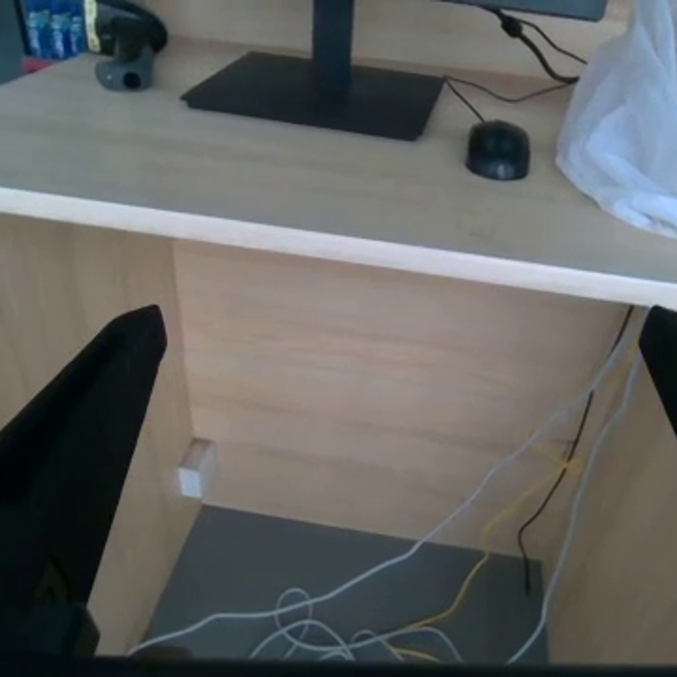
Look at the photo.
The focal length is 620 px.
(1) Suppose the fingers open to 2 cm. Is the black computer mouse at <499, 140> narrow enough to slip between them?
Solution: No
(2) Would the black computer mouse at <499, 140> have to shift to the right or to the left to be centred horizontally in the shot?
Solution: left
